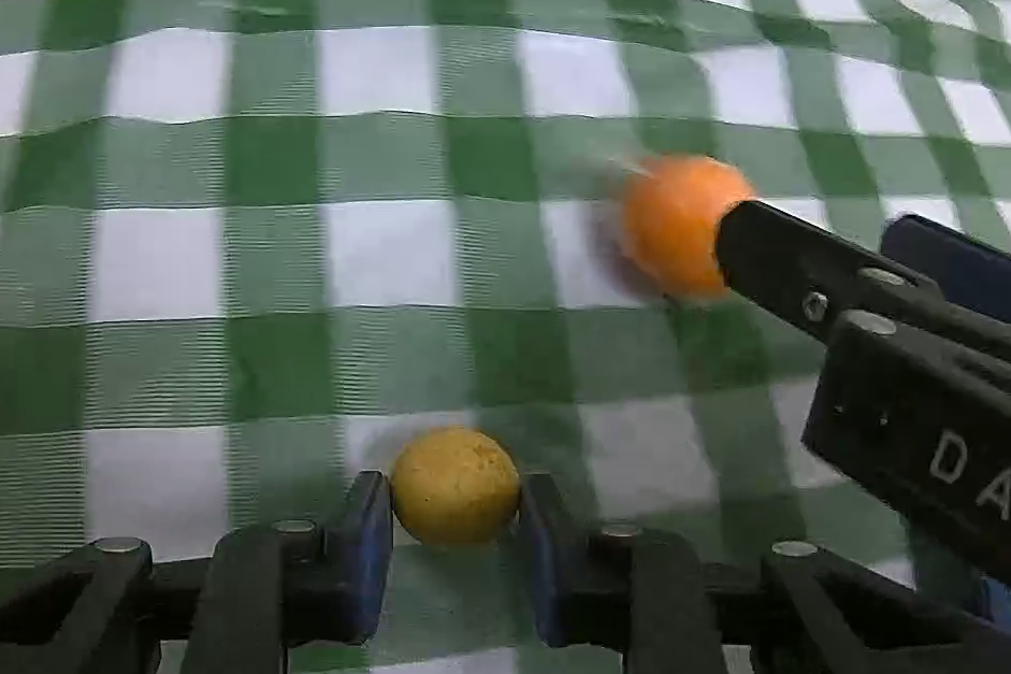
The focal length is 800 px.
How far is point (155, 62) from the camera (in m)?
0.213
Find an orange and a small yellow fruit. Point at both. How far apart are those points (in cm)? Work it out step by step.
Orange: pixel (675, 200), depth ≈ 19.7 cm
Small yellow fruit: pixel (455, 476), depth ≈ 14.4 cm
Gap across the image ≈ 8.0 cm
Depth gap = 19.7 − 14.4 = 5.3 cm
Total distance = √(gap across the image² + depth gap²) = √(8.0² + 5.3²) = 9.6 cm
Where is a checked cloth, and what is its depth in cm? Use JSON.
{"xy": [245, 1], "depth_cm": 22.8}
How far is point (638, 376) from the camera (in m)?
0.208
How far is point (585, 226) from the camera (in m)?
0.221
